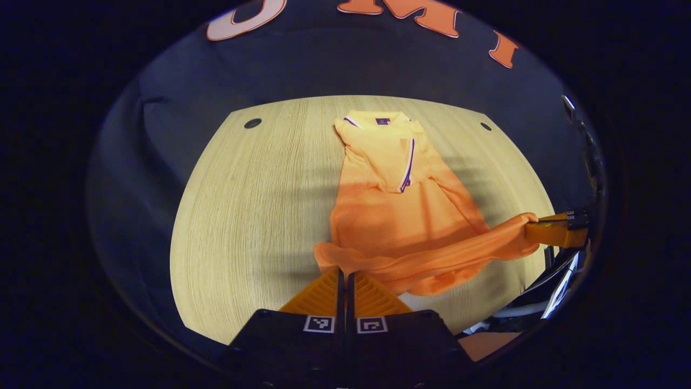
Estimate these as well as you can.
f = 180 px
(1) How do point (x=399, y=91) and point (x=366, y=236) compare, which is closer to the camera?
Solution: point (x=366, y=236)
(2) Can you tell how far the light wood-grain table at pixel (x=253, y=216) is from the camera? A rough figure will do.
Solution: approximately 268 mm
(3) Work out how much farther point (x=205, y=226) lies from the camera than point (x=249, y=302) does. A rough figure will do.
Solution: approximately 61 mm
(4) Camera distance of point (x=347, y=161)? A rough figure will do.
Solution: approximately 326 mm
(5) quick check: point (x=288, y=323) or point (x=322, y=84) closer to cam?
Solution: point (x=288, y=323)
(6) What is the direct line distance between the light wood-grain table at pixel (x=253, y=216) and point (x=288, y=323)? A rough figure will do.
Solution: approximately 249 mm
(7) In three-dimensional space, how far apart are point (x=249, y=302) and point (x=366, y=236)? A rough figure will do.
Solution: approximately 223 mm
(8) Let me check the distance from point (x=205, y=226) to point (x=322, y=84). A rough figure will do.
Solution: approximately 536 mm
